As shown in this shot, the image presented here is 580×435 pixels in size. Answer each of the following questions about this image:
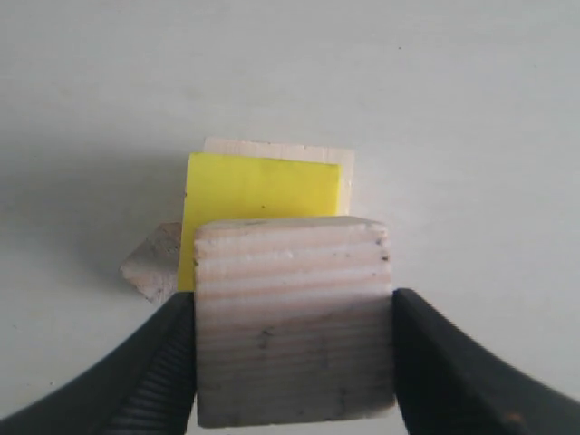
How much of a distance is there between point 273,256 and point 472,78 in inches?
10.26

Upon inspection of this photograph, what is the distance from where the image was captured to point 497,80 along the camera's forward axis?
0.309 m

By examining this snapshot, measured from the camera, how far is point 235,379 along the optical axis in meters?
0.077

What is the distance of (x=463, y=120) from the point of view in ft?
1.017

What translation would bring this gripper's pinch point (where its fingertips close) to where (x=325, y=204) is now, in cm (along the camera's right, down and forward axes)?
(1.3, -3.2, 5.2)

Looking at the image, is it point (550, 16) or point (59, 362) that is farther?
point (59, 362)

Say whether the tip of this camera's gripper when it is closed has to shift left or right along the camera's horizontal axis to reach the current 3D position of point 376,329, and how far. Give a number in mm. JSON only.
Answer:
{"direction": "right", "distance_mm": 20}

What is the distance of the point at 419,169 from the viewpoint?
31.1 centimetres

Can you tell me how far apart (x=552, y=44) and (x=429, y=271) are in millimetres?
175

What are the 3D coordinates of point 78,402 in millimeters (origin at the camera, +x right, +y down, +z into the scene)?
(-33, 31, 70)

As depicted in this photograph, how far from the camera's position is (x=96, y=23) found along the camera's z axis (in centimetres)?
33.3

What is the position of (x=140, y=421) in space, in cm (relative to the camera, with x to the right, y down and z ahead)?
(-2.5, 3.8, 7.6)

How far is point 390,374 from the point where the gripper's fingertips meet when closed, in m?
0.027

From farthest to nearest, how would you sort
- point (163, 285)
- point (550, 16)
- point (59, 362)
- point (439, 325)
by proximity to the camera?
point (59, 362) > point (550, 16) > point (163, 285) > point (439, 325)

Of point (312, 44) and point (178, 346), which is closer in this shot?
point (178, 346)

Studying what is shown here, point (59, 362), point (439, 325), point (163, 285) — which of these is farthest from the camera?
point (59, 362)

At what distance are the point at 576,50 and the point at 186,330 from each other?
1.068ft

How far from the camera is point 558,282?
0.992 ft

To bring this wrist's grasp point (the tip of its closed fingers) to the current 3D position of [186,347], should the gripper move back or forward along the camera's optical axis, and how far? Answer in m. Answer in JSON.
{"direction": "back", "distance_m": 0.018}

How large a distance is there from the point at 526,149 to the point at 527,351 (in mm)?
136

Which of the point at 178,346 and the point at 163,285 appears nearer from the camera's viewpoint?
the point at 178,346

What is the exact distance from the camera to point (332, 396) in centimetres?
7.1

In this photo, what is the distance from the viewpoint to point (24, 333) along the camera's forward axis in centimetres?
33.1

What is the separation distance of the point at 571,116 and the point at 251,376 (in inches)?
12.32

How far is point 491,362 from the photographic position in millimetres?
79

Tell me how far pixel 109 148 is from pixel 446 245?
251 millimetres

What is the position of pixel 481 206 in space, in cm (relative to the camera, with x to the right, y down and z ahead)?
(13.2, 0.4, 30.7)
